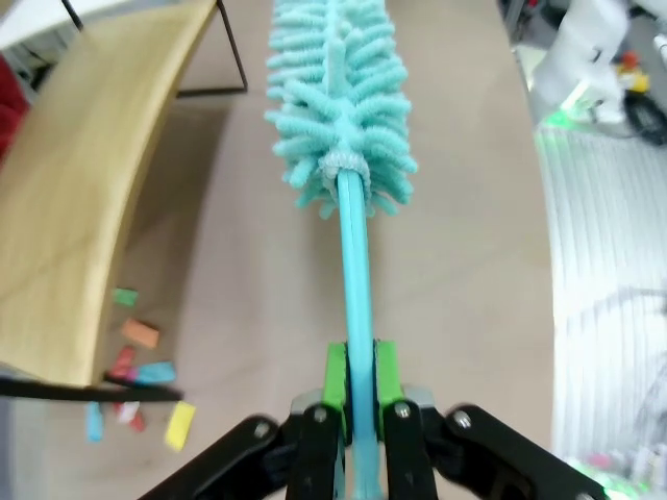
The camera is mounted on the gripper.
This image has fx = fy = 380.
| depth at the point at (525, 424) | 0.334 m |
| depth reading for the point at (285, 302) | 0.385 m |
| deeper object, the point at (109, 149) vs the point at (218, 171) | the point at (218, 171) |
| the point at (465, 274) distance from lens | 0.389 m |
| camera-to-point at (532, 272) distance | 0.387 m |
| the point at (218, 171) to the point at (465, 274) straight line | 0.312 m |
